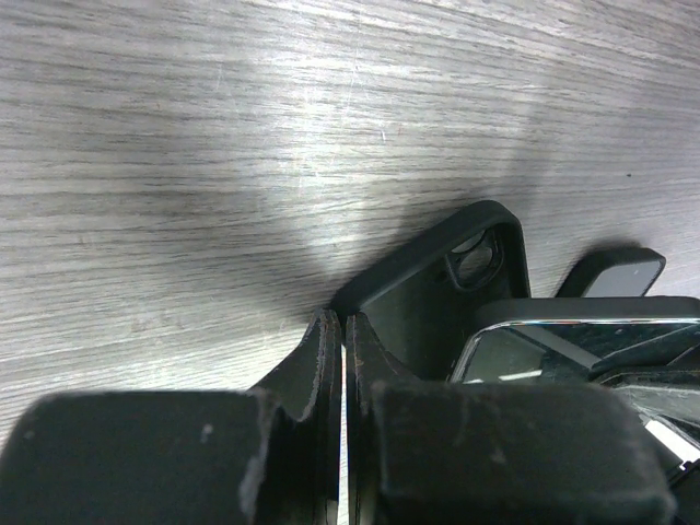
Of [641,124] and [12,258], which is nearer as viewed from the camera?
[12,258]

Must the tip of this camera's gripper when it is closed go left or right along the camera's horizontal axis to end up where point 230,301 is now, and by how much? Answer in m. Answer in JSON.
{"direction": "left", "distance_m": 0.033}

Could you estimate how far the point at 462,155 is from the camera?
0.454 feet

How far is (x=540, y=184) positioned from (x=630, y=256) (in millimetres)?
99

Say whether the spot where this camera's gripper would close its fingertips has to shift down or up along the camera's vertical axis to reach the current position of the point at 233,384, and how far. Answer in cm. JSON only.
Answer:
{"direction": "down", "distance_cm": 2.4}

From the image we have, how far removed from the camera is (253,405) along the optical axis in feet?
0.11

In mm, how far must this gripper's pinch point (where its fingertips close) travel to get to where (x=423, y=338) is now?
41

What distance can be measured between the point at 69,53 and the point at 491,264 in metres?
0.15

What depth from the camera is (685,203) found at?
0.24 metres

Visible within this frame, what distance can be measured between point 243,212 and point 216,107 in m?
0.03

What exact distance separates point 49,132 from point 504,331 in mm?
125

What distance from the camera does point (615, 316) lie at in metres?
0.12

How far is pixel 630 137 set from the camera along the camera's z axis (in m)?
0.18

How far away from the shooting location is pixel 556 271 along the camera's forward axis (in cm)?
21.6

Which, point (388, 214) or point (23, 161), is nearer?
point (23, 161)

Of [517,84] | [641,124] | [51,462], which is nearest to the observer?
[51,462]

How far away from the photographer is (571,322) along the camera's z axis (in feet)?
0.41

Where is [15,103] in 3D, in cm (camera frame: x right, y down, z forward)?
(-6.1, -3.0, 7.8)

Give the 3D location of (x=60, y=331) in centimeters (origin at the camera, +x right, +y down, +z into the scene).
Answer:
(-7.4, 1.7, 10.8)

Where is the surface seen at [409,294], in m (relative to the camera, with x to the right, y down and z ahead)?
(0.021, 0.011, 0.154)

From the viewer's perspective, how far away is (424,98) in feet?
0.39

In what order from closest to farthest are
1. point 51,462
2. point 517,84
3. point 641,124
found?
point 51,462, point 517,84, point 641,124

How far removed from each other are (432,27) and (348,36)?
0.02 meters

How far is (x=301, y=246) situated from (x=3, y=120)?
7.3 cm

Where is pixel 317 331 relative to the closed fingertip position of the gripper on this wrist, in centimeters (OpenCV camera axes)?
(-0.6, 0.0, -3.4)

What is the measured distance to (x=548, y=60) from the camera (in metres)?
0.13
